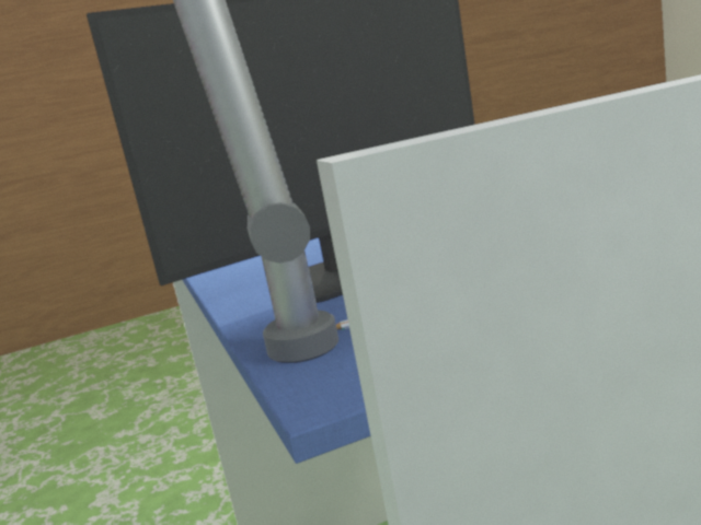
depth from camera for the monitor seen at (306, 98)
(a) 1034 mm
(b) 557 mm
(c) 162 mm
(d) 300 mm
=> a
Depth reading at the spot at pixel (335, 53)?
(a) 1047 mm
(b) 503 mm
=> a
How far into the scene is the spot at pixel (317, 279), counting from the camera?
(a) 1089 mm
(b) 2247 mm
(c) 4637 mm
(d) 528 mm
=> a
